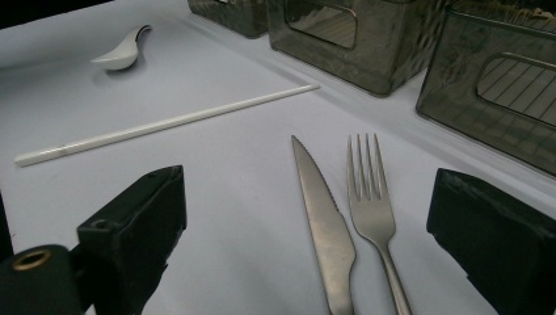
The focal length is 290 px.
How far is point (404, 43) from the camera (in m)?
0.209
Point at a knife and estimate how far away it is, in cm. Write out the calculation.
Pixel: (335, 248)
Opposite edges: (311, 228), (344, 220)
Size in the image = sqrt((344 - 311)^2 + (228 - 220)^2) = 34 px
Real size: about 1.9 cm
Distance = focal length * real size / size in the image = 290 * 1.9 / 34 = 16.2 cm
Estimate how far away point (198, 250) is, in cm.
15.9
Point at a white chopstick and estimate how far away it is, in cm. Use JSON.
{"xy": [33, 158], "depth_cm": 22.4}
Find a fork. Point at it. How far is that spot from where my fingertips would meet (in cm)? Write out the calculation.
Where the fingertips would meet: at (300, 173), depth: about 11.2 cm
Fork: at (369, 197), depth: about 17.2 cm
Ahead = object depth - fingertip depth = 17.2 - 11.2 = 6.0 cm
Right of the fingertips: about 4.6 cm
Down from the fingertips: about 1.8 cm
Distance = sqrt(ahead^2 + right^2 + down^2) = sqrt(6.0^2 + 4.6^2 + 1.8^2) = 7.8 cm
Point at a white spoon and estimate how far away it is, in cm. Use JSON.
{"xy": [121, 58], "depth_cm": 30.5}
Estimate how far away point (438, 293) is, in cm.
13.2
